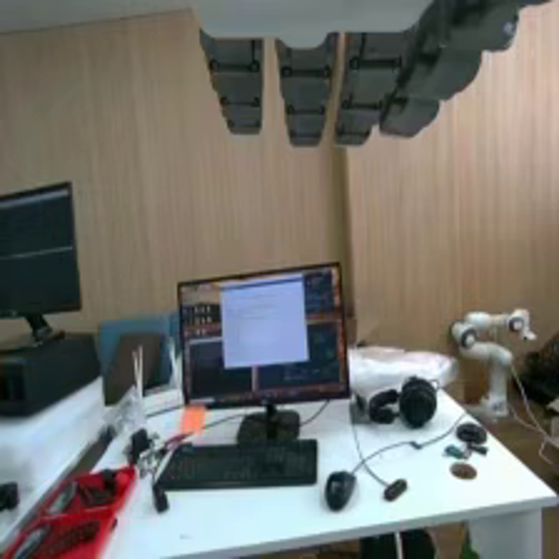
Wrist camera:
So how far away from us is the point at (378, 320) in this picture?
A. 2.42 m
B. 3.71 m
A
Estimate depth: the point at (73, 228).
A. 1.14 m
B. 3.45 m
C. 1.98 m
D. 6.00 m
A
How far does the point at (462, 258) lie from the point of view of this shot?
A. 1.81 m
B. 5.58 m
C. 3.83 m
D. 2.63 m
D
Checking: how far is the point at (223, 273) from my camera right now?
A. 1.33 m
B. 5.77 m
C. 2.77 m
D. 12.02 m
C
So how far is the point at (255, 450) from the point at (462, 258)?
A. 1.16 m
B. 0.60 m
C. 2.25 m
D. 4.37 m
C
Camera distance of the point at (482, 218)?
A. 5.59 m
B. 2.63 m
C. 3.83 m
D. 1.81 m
B
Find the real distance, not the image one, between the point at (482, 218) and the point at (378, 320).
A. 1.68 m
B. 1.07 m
B
